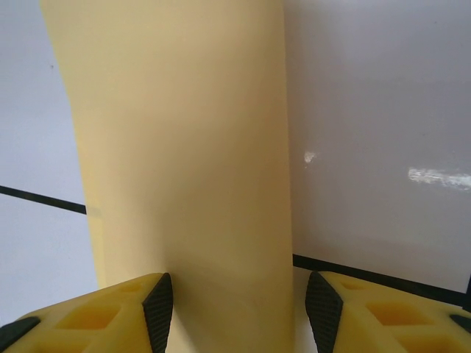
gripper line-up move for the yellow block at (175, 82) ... left: 2.0 centimeters, up: 5.9 centimeters
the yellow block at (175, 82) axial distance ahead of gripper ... 2.5 centimeters
